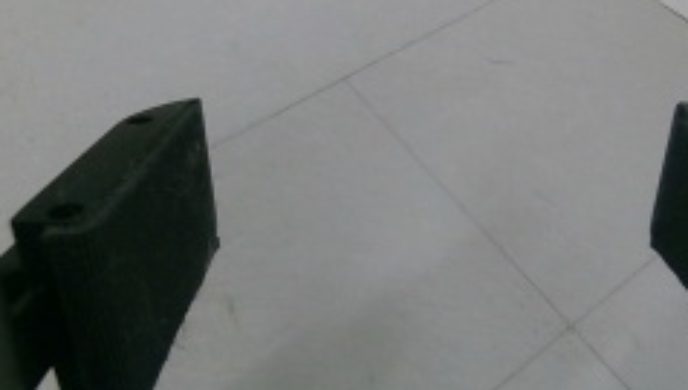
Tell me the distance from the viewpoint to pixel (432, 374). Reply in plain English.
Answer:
The depth of pixel (432, 374) is 13.7cm.
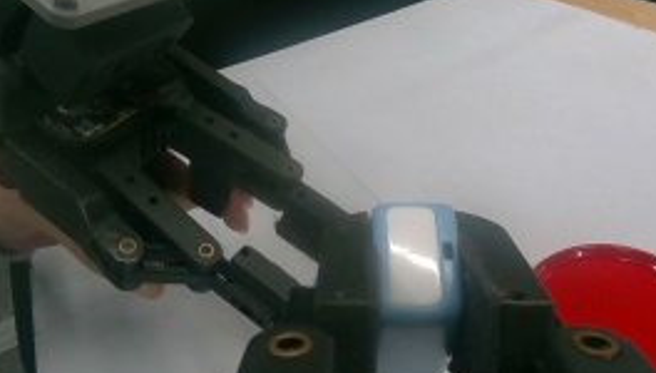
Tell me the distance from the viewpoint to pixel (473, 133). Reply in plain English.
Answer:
The depth of pixel (473, 133) is 36.7cm.
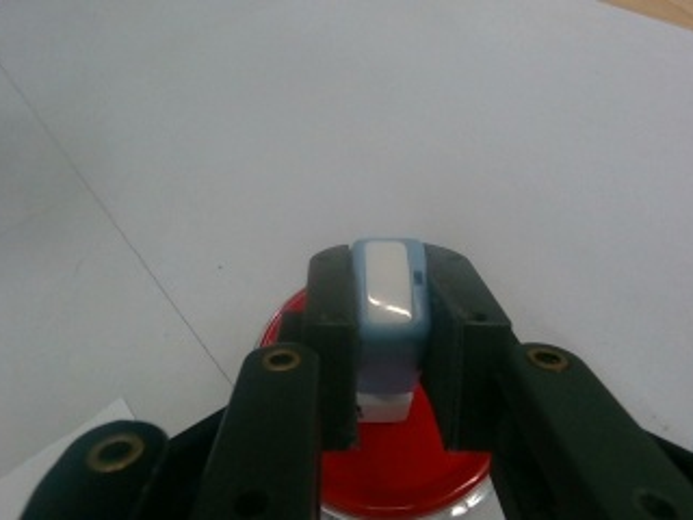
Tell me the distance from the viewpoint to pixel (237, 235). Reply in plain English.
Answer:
The depth of pixel (237, 235) is 19.0cm.
